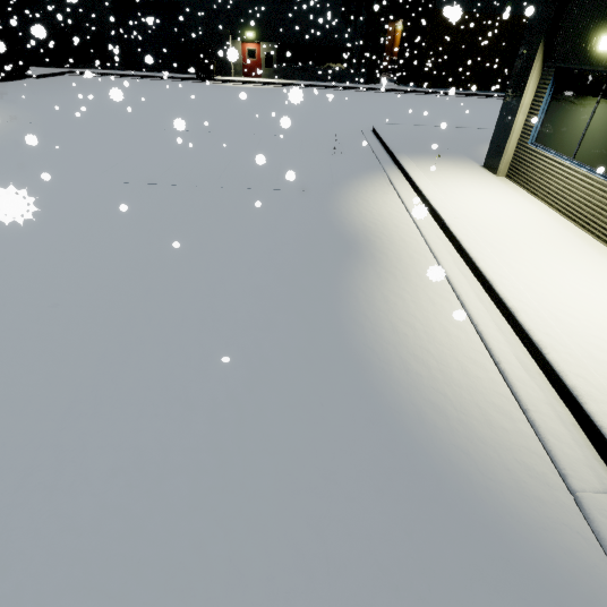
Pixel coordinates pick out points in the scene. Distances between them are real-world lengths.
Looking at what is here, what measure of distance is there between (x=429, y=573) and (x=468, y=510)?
57 cm

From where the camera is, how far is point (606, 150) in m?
6.18

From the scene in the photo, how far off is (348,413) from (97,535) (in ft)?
6.85

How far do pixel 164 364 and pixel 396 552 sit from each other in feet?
8.90

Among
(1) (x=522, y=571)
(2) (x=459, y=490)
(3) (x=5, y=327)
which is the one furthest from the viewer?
(3) (x=5, y=327)

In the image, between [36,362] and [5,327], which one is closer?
[36,362]

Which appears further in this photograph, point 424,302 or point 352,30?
point 352,30

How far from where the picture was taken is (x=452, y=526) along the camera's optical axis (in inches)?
102

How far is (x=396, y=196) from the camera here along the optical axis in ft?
27.5

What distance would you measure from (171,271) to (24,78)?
28.3 meters

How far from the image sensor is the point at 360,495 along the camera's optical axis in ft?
9.03

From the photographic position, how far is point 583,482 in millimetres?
2795

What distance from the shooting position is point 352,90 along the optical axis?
89.8 feet

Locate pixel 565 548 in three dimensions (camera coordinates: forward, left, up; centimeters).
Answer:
(248, -185, -172)

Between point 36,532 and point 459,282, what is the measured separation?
17.1 ft

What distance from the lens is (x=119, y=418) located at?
3.27 meters

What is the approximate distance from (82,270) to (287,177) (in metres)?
3.32

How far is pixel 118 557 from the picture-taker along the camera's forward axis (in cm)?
241

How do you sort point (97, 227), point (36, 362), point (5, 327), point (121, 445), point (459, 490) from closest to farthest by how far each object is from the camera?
point (459, 490)
point (121, 445)
point (36, 362)
point (5, 327)
point (97, 227)

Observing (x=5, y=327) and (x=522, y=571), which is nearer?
(x=522, y=571)

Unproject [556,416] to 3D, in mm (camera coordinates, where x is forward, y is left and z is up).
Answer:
(3309, -2368, -1053)

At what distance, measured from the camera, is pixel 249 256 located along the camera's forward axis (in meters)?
5.79

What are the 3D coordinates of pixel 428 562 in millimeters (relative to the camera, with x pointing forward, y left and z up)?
(2397, -843, -1737)
